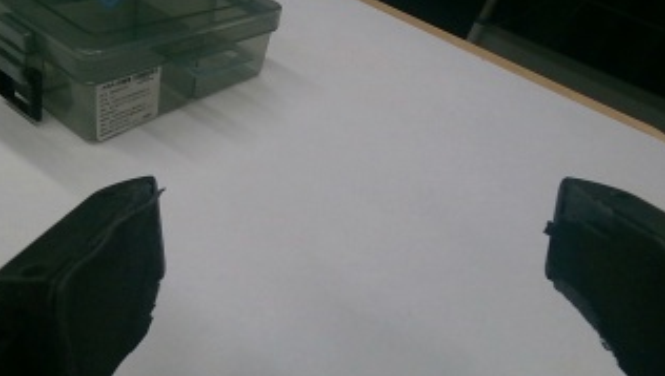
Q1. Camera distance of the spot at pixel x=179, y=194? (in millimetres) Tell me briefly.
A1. The spot at pixel x=179, y=194 lies at roughly 195 millimetres from the camera.

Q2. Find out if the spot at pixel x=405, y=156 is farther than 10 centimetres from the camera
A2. Yes.

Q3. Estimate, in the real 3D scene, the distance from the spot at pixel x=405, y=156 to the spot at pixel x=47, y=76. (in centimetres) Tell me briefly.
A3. From the spot at pixel x=405, y=156 to the spot at pixel x=47, y=76 it is 18.6 centimetres.

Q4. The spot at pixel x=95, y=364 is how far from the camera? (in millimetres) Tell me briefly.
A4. The spot at pixel x=95, y=364 is at a depth of 65 millimetres.

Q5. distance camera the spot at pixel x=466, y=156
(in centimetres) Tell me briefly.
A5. The camera is separated from the spot at pixel x=466, y=156 by 29.1 centimetres.

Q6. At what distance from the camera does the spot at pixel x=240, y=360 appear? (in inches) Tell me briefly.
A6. The spot at pixel x=240, y=360 lies at roughly 5.9 inches from the camera.

